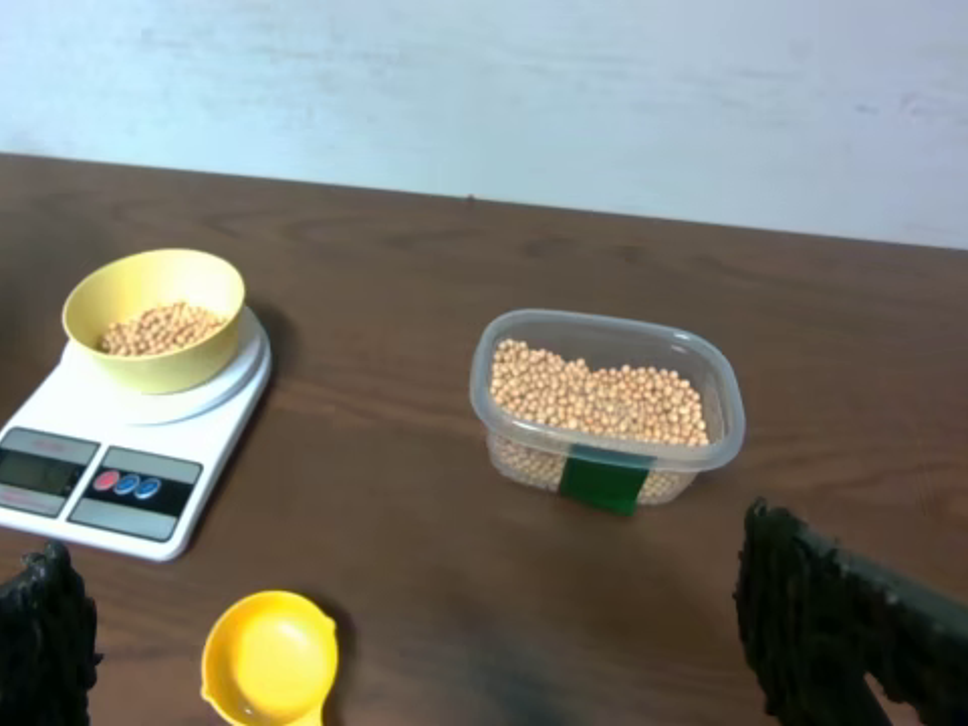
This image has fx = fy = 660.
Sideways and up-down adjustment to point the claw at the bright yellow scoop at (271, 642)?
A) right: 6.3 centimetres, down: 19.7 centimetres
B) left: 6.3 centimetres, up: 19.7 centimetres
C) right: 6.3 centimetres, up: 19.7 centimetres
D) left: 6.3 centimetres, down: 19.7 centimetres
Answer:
D
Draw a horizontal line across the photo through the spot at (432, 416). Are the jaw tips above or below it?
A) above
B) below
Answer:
B
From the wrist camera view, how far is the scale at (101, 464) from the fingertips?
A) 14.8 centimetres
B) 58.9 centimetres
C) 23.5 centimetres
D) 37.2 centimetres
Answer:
D
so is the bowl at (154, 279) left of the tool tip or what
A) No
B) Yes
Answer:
B
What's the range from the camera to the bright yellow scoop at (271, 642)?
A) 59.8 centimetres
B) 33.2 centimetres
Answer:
B
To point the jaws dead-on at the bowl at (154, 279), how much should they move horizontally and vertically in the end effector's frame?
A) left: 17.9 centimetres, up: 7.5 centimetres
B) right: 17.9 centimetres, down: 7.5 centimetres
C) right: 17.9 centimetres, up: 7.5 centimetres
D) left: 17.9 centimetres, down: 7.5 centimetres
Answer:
D
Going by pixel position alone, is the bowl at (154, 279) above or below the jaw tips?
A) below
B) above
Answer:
B
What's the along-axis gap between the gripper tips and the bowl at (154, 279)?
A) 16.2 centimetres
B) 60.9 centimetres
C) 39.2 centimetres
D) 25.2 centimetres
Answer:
C
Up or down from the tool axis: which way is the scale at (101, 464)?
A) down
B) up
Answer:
A
